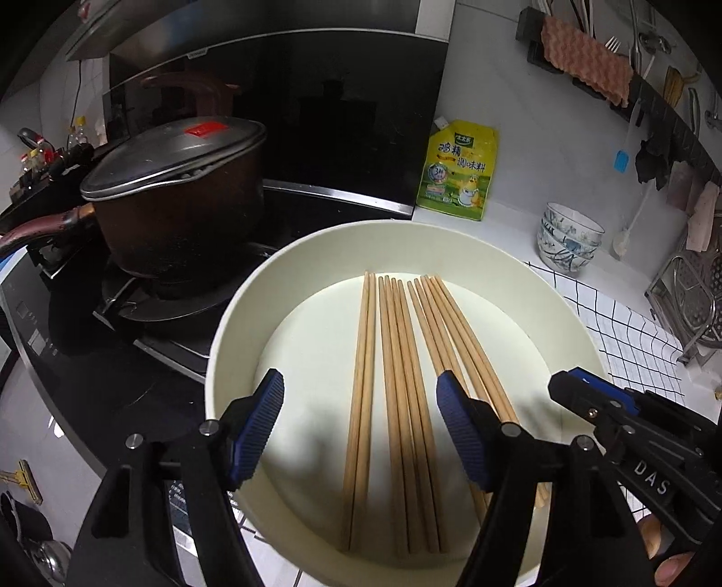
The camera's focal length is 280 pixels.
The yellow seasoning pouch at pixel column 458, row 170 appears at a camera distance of 43 cm.
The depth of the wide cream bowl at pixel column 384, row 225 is 25 cm.
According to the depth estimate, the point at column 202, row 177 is 16 cm from the camera.
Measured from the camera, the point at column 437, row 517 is 13 cm away.
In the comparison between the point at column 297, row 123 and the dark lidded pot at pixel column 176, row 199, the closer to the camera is the dark lidded pot at pixel column 176, row 199.
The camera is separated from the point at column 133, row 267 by 18 cm.
